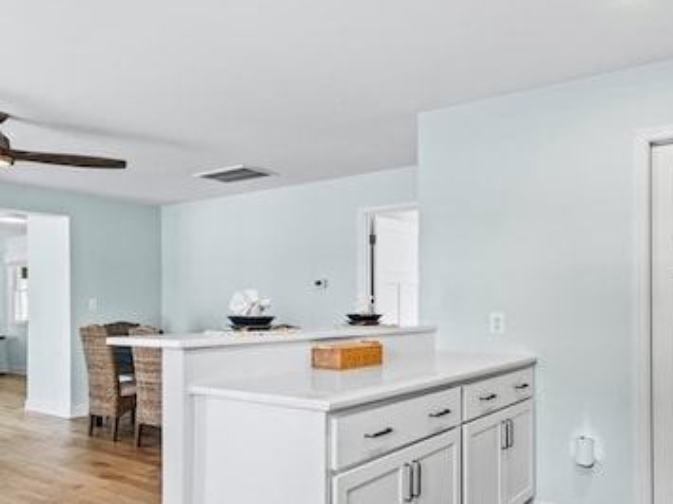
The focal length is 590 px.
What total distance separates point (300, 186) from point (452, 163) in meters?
2.85

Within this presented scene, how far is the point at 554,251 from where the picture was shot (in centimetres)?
310

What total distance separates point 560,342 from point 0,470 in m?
3.98

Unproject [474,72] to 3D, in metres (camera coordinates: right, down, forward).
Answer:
(0.72, -0.91, 3.09)

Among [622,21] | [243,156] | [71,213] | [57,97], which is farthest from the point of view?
[71,213]

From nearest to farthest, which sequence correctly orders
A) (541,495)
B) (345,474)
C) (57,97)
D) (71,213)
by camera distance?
(345,474), (541,495), (57,97), (71,213)

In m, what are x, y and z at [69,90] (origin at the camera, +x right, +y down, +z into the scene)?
(-1.46, -0.88, 3.48)

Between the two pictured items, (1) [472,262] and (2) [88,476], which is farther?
(2) [88,476]

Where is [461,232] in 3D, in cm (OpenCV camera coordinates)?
(74, -11, 346)

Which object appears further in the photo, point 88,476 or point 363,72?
point 88,476

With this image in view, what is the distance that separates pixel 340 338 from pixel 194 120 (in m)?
2.05

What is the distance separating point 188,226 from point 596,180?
5.20 m

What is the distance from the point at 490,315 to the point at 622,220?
865mm

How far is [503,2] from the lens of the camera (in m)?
2.41

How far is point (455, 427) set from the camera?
2.30 metres

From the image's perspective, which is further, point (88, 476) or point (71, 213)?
point (71, 213)

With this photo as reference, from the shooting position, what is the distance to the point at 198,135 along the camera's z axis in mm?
4431

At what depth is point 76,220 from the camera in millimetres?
6662

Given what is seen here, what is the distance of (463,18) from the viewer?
254cm

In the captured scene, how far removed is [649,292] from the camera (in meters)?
2.81

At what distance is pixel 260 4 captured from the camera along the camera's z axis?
2.49 meters

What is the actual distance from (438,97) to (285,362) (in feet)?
6.19

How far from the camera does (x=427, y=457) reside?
2102 mm
